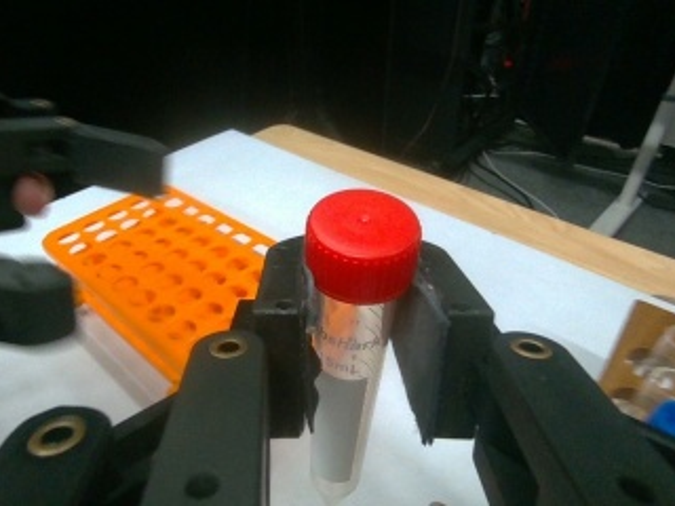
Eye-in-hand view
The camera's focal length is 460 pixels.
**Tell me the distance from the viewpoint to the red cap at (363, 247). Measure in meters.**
0.073

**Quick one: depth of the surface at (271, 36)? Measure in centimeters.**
152.4

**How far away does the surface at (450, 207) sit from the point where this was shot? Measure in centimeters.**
52.1

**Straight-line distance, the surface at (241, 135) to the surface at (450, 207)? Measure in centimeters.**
30.5

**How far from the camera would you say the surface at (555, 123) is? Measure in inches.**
67.1

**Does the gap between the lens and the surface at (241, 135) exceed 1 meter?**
No.

